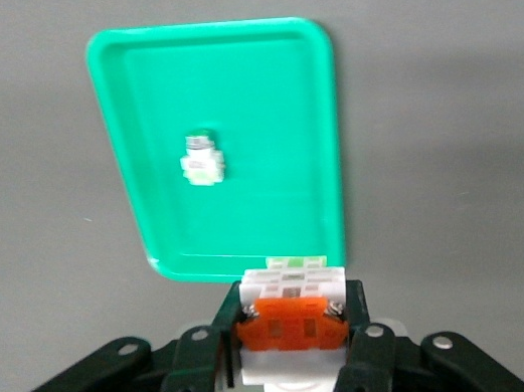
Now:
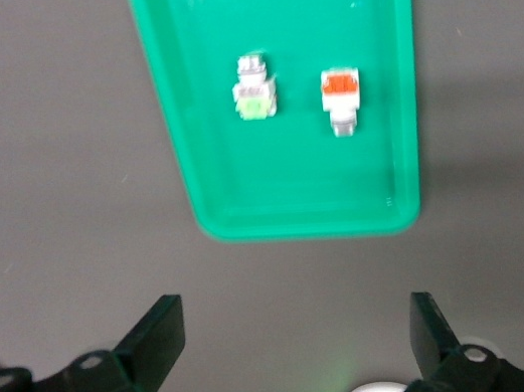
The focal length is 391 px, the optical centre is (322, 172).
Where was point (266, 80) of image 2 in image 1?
[213, 153]
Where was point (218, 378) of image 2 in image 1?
hidden
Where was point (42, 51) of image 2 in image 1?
[14, 113]
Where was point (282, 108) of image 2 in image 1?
[228, 173]
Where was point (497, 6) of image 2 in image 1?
[409, 106]
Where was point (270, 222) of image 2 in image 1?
[217, 267]
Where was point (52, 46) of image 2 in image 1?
[24, 110]
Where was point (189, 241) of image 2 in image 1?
[147, 277]
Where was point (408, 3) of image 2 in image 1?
[331, 104]
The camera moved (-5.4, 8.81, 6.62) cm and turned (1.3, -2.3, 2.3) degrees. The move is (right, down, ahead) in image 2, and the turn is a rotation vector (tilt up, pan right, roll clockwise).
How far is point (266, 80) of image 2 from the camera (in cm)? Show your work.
In image 1: (213, 153)
Lens distortion: small
Corrected for the turn = (213, 153) rotated by (-1.3, 2.3, -2.3) degrees = (229, 166)
Shift in y = 166 − 80 = 86 px
Pixels from centre = 166 − 172 = -6 px
Depth = (focal length × move down − pixels from centre × move ahead) ÷ shift = (391 × 8.81 − (-6) × 6.62) ÷ 86 = (3444.71 − (-39.72)) ÷ 86 = 3484.43 ÷ 86 = 40.5 cm
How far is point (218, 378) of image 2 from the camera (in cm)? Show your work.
In image 1: hidden, so can't triangulate
Depth by eye ≈ 63.3 cm
